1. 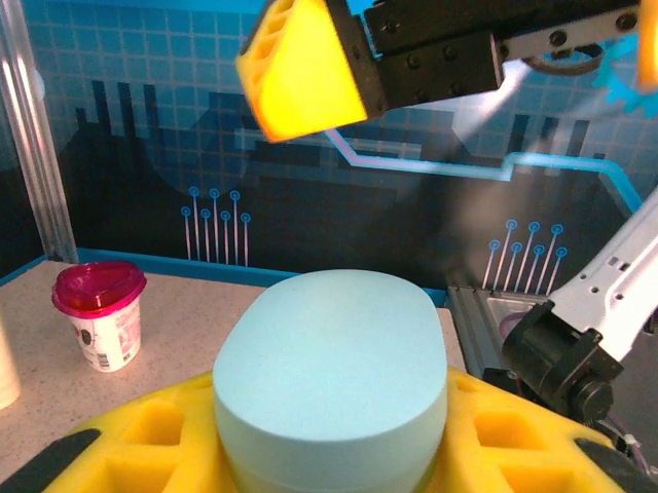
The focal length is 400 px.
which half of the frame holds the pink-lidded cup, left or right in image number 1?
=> left
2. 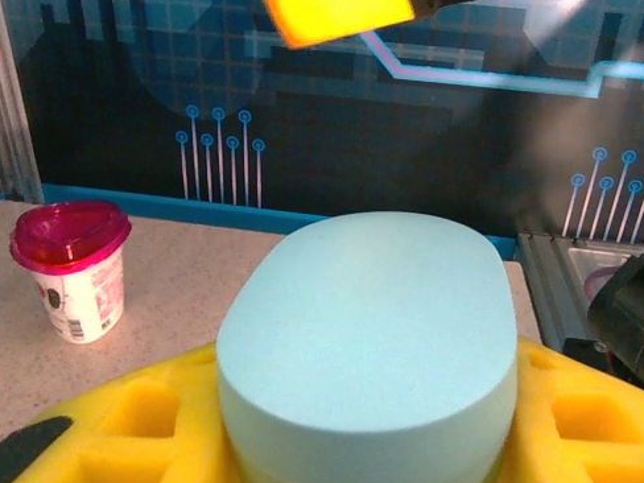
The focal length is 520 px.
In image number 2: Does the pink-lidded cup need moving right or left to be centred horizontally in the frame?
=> right
